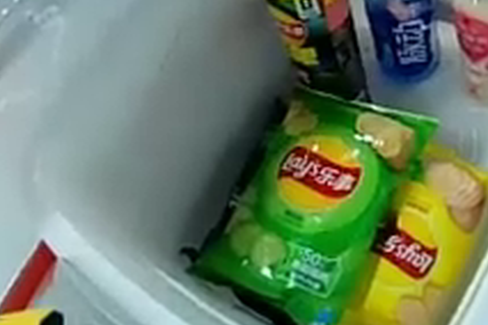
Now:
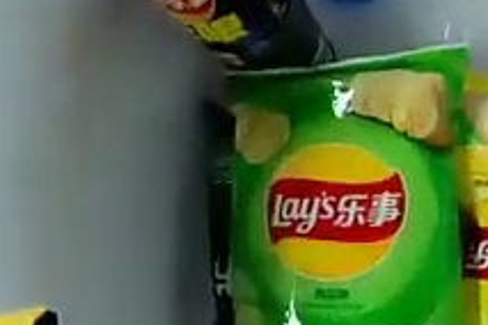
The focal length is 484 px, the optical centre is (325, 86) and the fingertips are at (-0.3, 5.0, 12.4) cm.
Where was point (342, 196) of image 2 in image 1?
[325, 167]
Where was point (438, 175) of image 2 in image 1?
[383, 181]
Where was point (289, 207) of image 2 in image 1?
[295, 161]
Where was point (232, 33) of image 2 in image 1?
[309, 59]
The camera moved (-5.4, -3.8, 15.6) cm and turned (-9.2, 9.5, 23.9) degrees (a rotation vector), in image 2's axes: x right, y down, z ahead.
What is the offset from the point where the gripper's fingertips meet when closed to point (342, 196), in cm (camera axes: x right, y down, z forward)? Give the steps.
Match in image 1: (325, 167)
Lens distortion: small
Corrected for the turn = (325, 167) rotated by (9.2, -9.5, -23.9) degrees = (264, 101)
Disparity in y = 101 − 196 = -95 px
Pixels from centre = 101 − 86 = 15 px
Depth = (focal length × move down − pixels from centre × move ahead) / disparity = (484 × (-3.8) − 15 × 15.6) / (-95) = (-1839.2 − 234) / (-95) = -2073.2 / (-95) = 21.8 cm
Right of the camera = (x − centre x) × depth / focal length = (342 − 325) × 21.8 / 484 = 0.8 cm
Down from the camera = (y − centre y) × depth / focal length = (196 − 86) × 21.8 / 484 = 5.0 cm
From the fingertips = (right, down, depth) − fingertips = (0.8, 5.0, 21.8) − (-0.3, 5.0, 12.4) = (1.1, 0.0, 9.4) cm
Between the fingers? no
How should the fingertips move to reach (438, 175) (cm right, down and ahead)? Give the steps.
Match in image 1: (383, 181)
Lens distortion: small
Corrected for the turn = (383, 181) rotated by (9.2, -9.5, -23.9) degrees = (321, 89)
Disparity in x = 321 − 438 = -117 px
Pixels from centre = 321 − 325 = -4 px
Depth = (focal length × move right − pixels from centre × move ahead) / disparity = (484 × (-5.4) − (-4) × 15.6) / (-117) = (-2613.6 − (-62.4)) / (-117) = -2551.2 / (-117) = 21.8 cm
Right of the camera ≈ 5.3 cm
Down from the camera ≈ 4.1 cm
From the fingertips = (right, down, depth) − fingertips = (5.3, 4.1, 21.8) − (-0.3, 5.0, 12.4) = (5.6, -0.9, 9.4) cm
Between the fingers? no
